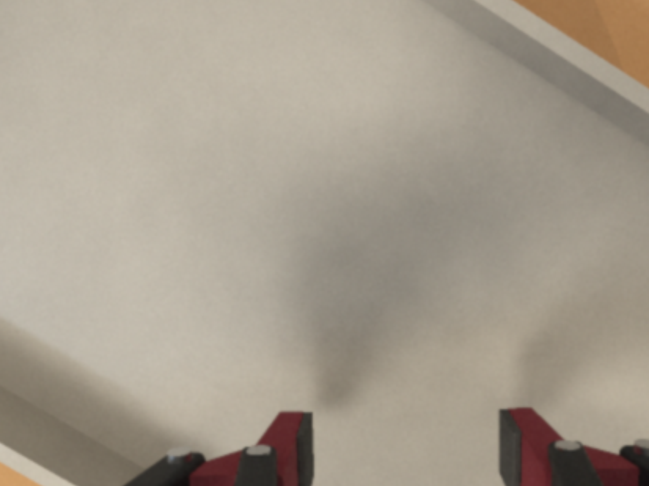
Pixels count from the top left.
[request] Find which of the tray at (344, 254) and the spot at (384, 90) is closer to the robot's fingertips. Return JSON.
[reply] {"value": "tray at (344, 254)"}
